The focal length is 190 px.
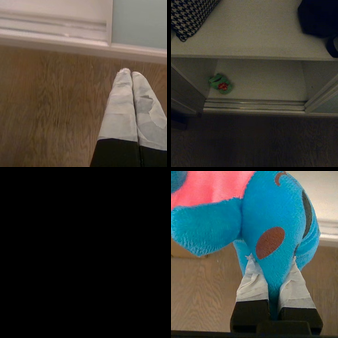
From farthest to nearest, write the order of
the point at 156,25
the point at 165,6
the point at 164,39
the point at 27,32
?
the point at 27,32
the point at 164,39
the point at 156,25
the point at 165,6

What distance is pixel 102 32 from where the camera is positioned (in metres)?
0.69

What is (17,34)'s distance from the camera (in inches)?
28.78

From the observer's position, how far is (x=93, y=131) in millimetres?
662

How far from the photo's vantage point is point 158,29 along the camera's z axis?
20.96 inches

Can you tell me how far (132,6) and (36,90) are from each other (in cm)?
45.1

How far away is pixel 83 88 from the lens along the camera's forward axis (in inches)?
28.04

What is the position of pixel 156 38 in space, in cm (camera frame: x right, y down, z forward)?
(23.2, -14.3, 57.9)

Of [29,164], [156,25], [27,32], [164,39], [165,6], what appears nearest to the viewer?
[165,6]

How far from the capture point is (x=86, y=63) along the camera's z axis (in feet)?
2.43

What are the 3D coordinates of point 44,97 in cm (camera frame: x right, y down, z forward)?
(-14.0, 5.0, 72.0)

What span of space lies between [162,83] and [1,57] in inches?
24.71

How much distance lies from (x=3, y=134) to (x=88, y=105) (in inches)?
12.06

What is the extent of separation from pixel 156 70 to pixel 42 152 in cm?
50.9

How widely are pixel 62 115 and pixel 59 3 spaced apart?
42.4 cm

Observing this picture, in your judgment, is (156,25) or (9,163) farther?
(9,163)

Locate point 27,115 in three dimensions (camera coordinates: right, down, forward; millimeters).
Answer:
(-193, 115, 705)

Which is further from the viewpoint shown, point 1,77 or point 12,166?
point 1,77

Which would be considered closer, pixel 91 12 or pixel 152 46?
pixel 152 46

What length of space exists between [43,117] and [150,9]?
0.50m

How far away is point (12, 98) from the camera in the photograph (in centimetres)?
73.0

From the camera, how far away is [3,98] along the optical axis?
73.4 cm

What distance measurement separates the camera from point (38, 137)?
2.223 ft
